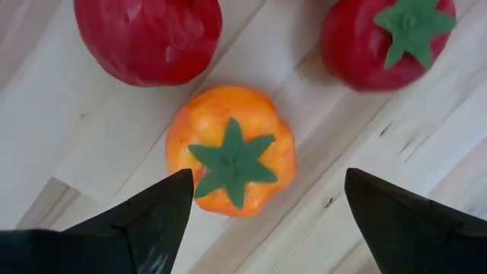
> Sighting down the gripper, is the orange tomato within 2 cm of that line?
no
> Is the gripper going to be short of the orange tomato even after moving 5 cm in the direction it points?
no
